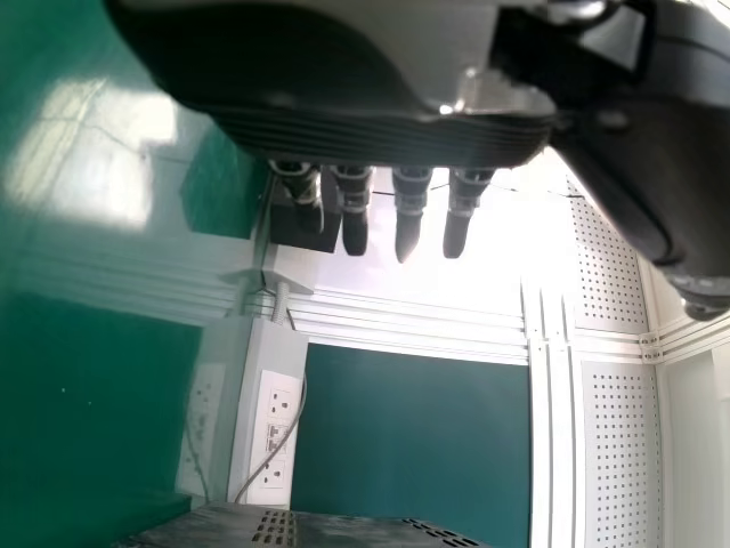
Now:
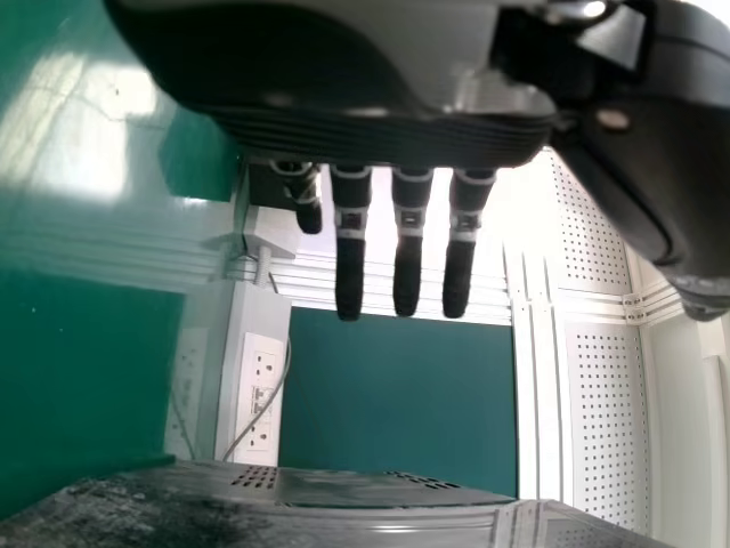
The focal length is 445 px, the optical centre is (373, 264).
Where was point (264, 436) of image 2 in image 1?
[277, 474]
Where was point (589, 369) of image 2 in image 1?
[604, 409]
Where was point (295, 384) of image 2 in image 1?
[311, 421]
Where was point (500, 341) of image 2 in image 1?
[516, 382]
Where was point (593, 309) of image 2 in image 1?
[610, 349]
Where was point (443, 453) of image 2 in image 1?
[456, 494]
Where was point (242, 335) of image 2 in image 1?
[258, 371]
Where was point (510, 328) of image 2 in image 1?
[527, 368]
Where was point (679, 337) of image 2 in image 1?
[695, 377]
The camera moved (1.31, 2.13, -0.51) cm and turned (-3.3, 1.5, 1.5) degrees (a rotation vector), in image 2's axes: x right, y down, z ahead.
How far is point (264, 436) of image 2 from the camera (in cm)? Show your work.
Same point in image 1: (277, 474)
Lens distortion: too large to triangulate
Depth by eye ≈ 64.3 cm
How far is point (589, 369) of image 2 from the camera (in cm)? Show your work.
Same point in image 1: (604, 409)
Lens distortion: too large to triangulate
Depth by eye ≈ 87.2 cm
